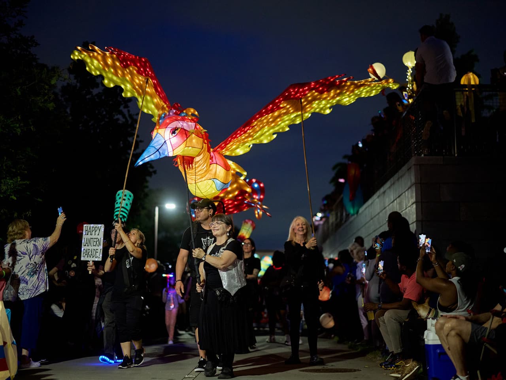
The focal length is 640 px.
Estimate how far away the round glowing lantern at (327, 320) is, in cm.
963.3
